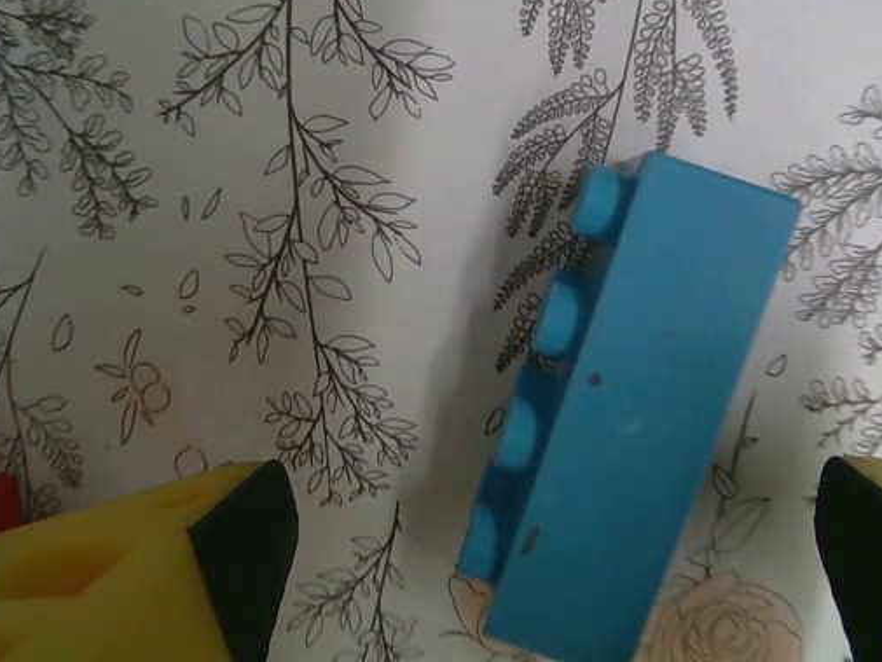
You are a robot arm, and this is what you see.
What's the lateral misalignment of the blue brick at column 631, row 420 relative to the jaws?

0.9 cm to the right.

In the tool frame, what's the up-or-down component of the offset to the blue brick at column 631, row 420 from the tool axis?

1.8 cm up.

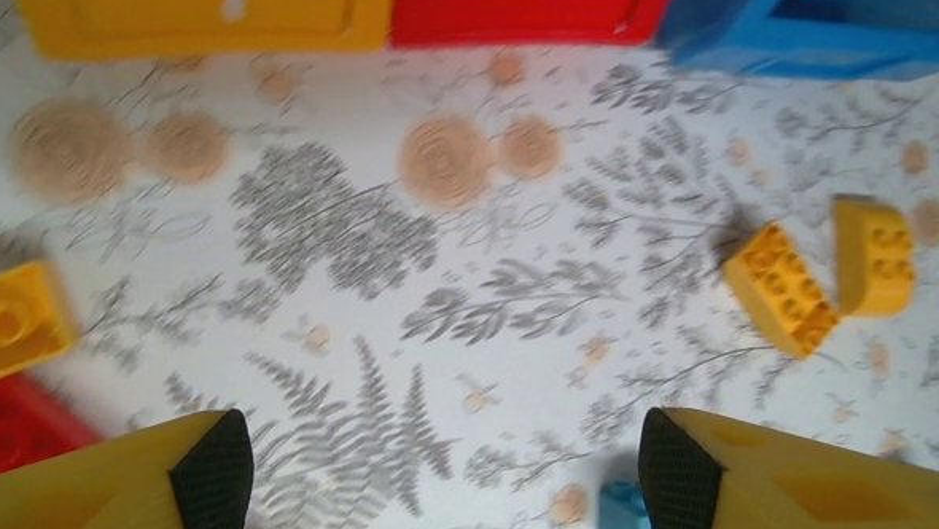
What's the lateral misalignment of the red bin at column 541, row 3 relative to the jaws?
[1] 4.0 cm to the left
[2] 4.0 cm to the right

2

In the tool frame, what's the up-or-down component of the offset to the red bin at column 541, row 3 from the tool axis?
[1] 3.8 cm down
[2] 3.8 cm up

2

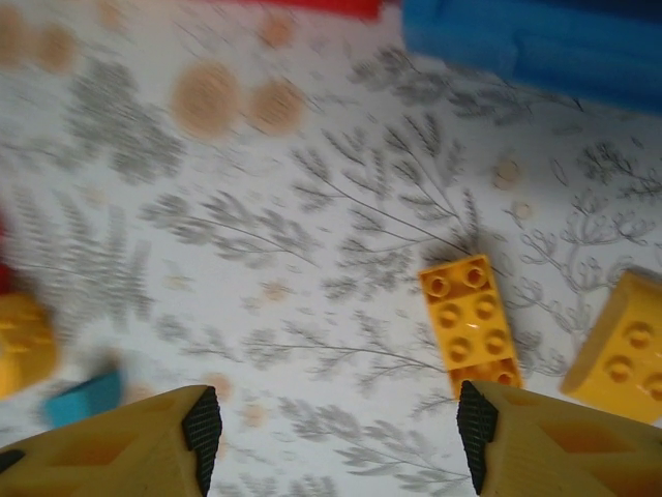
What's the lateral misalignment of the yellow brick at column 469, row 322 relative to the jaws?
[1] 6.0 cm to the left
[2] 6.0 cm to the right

2

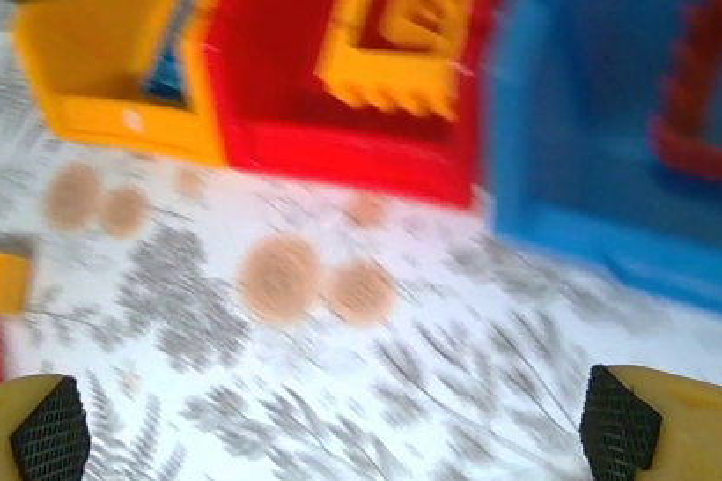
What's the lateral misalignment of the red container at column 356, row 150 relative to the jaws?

1.3 cm to the right.

